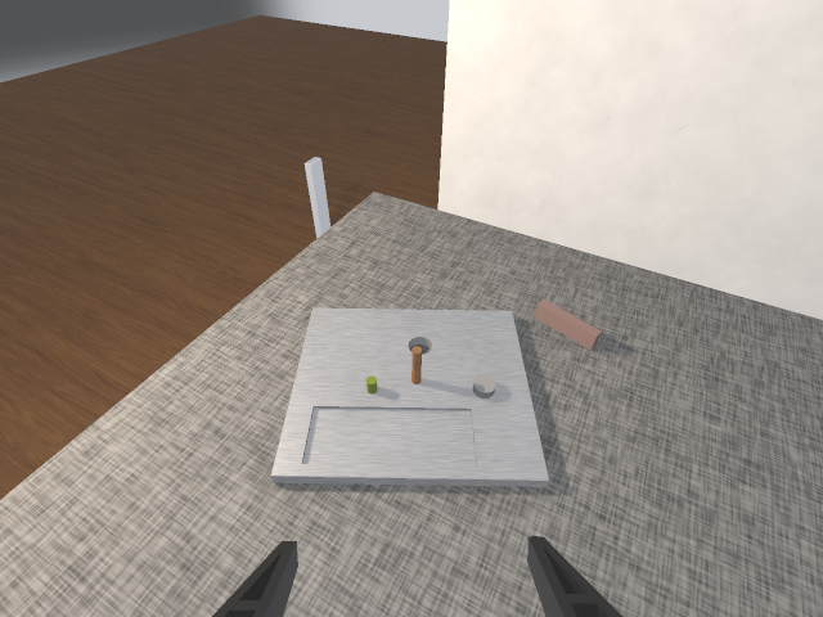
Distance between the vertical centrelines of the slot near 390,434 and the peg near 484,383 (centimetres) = 8.5
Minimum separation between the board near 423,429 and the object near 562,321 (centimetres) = 2.3
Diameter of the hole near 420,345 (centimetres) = 2.1
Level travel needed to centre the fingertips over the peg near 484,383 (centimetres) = 18.5
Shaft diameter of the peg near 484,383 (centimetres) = 1.8
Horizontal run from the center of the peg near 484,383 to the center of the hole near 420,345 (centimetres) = 6.9
